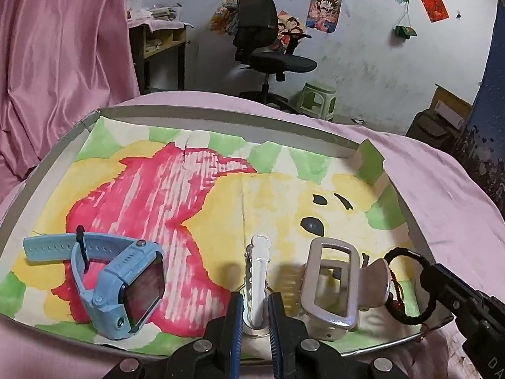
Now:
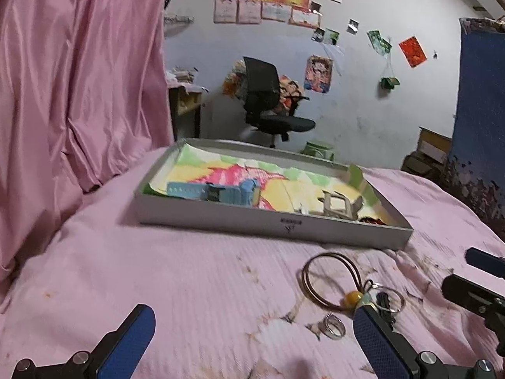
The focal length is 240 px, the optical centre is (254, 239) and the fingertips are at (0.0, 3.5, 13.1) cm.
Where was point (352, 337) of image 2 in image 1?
out of view
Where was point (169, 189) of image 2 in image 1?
[29, 251]
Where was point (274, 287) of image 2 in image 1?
out of view
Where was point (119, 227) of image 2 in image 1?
out of view
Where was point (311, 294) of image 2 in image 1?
out of view
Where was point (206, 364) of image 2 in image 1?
out of view
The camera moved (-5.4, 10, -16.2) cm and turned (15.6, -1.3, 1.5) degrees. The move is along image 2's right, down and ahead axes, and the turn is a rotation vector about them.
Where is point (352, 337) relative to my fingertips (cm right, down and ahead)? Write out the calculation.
Match in image 1: out of view, so can't triangulate
Depth by eye ≈ 14.8 cm
Right of the camera ≈ 6.8 cm
Down from the camera ≈ 6.9 cm
From the fingertips = (right, down, depth) - fingertips = (6.8, 6.9, 14.8) - (0.0, 3.5, 13.1) = (6.8, 3.4, 1.7) cm
Would closing now pinch that exact spot? no
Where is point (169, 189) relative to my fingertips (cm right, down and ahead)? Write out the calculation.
Match in image 1: (29, 251)
Lens distortion: too large to triangulate
Depth by eye ≈ 26.9 cm
Right of the camera ≈ -10.1 cm
Down from the camera ≈ -5.9 cm
From the fingertips = (right, down, depth) - fingertips = (-10.1, -5.9, 26.9) - (0.0, 3.5, 13.1) = (-10.1, -9.4, 13.8) cm
Would closing now pinch that exact spot? no
